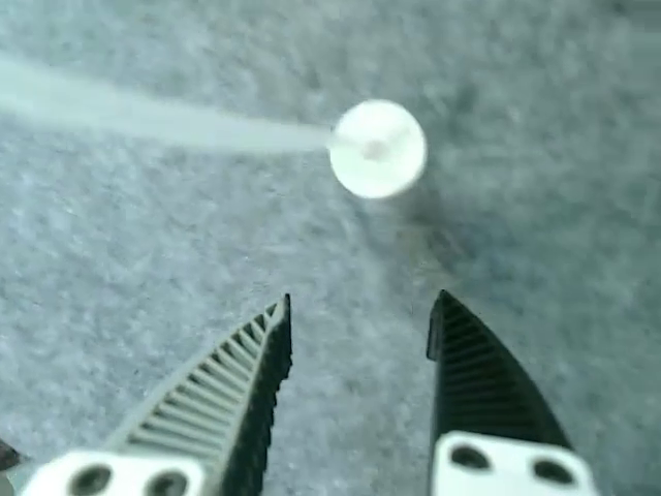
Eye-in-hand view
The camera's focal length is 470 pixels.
The spot at (208, 248) sits 16.5 cm from the camera.
The spot at (389, 84) sits 14.3 cm from the camera.
The spot at (388, 354) sits 15.4 cm from the camera.
The spot at (561, 32) sits 13.1 cm from the camera.
The spot at (338, 35) sits 14.5 cm from the camera.
The spot at (478, 256) sits 14.3 cm from the camera.
The distance from the camera to the spot at (318, 111) comes out to 14.9 cm.
